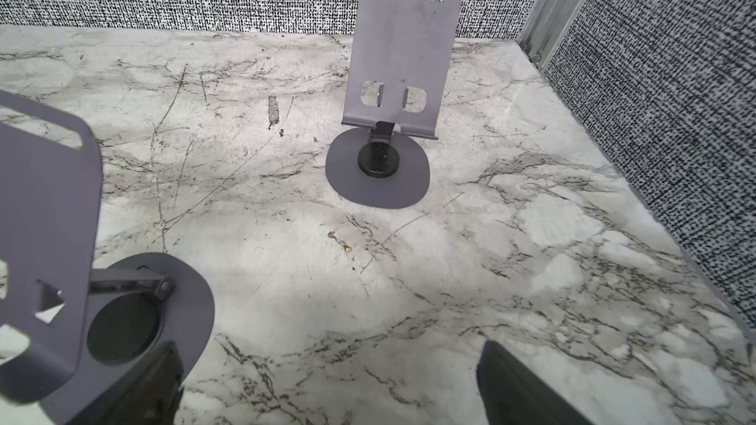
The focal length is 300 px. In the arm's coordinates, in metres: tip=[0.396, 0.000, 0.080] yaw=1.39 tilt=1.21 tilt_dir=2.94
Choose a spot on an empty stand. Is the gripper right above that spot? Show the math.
Empty stand: at (34, 227)
Going straight down, the gripper lands at: (330, 407)
Gap right in the image ≈ -0.102 m
Gap up in the image ≈ 0.032 m
Image right, in the arm's axes = (cos(yaw), sin(yaw)) = (cos(1.39), sin(1.39)) = (0.180, 0.984)
Image up, in the arm's axes = (-sin(yaw), cos(yaw)) = (-0.984, 0.180)
Move = gap right × image right + gap up × image up = -0.102 × (0.180, 0.984) + 0.032 × (-0.984, 0.180) = (-0.050, -0.095) m
Goal = tip + move = (0.396, 0.000) + (-0.050, -0.095) = (0.346, -0.095) m
Distance to move = √((-0.050)² + (-0.095)²) = 0.107 m
Lined up (within 0.02 m)? 0.107 ≥ 0.02, so no
